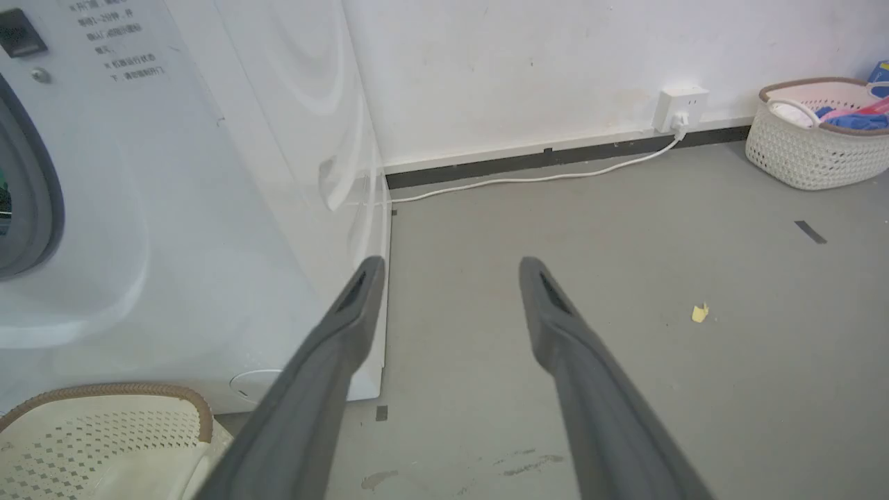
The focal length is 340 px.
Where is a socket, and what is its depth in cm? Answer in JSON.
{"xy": [680, 99], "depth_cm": 73.1}
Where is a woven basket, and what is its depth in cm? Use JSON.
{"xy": [803, 167], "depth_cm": 65.4}
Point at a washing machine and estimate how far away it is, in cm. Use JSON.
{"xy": [196, 193], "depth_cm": 22.1}
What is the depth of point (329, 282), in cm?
33.0
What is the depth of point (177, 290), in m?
0.282
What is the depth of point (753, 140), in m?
0.745
